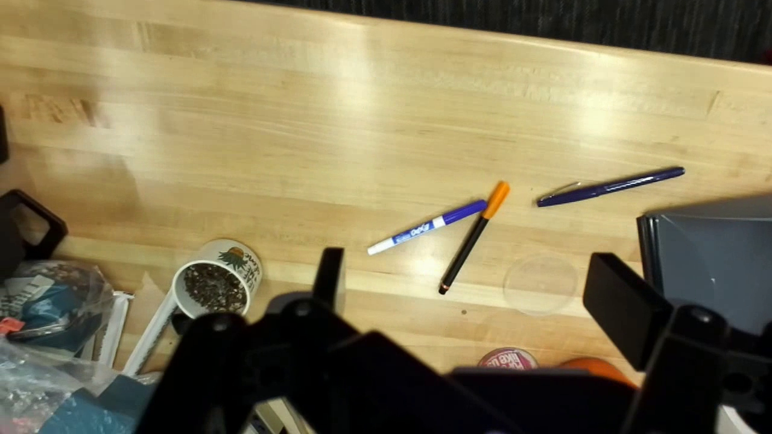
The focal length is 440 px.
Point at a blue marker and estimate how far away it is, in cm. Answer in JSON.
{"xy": [475, 207], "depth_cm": 45.2}
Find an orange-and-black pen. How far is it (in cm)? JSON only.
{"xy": [502, 188], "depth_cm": 44.6}
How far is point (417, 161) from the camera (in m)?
0.44
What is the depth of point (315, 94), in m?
0.42
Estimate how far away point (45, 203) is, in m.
0.49
